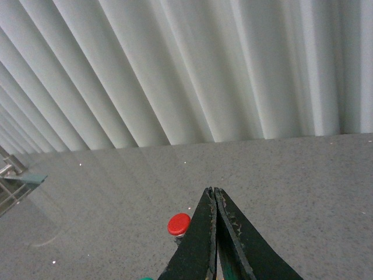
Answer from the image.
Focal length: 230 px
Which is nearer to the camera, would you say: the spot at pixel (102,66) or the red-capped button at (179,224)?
the red-capped button at (179,224)

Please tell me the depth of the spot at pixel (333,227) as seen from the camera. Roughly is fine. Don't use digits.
thirty-three centimetres

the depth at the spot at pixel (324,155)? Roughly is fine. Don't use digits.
forty-five centimetres

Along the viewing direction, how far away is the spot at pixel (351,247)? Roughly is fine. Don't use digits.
thirty centimetres

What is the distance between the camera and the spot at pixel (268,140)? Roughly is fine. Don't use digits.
fifty-five centimetres

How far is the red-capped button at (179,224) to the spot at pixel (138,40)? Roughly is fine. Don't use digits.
forty-four centimetres

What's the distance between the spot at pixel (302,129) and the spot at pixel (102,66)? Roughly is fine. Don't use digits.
fifty-five centimetres

